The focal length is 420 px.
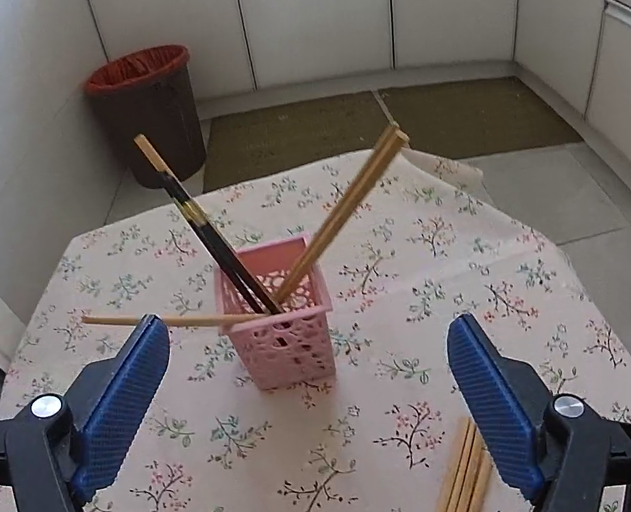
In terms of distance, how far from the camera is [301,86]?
114.7 cm

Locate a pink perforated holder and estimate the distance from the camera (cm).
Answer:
[286, 320], 27.1 cm

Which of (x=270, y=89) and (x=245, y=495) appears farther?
(x=270, y=89)

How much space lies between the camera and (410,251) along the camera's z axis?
43.0cm

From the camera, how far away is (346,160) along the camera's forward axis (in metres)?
0.517

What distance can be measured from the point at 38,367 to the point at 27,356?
2.3cm

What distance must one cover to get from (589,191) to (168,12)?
112.5 cm

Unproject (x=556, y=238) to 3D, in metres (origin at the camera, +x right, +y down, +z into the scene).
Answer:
(0.474, -0.024, 0.736)

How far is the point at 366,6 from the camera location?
0.971m

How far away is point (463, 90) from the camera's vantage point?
1150mm

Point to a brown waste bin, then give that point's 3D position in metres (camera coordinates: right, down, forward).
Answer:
(151, 108), at (-0.360, -0.315, 0.831)

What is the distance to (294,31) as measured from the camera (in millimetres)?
1005

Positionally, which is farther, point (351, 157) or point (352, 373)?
point (351, 157)

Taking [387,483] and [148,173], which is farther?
[148,173]

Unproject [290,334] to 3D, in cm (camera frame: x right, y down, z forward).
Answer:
(-1.7, 5.5, 29.1)

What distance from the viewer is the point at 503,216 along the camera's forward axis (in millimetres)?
442

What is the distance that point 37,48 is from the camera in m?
0.639

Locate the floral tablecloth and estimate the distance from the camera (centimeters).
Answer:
(243, 484), 28.7 centimeters

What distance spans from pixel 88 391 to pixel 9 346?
0.451 metres

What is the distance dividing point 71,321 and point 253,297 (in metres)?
0.242
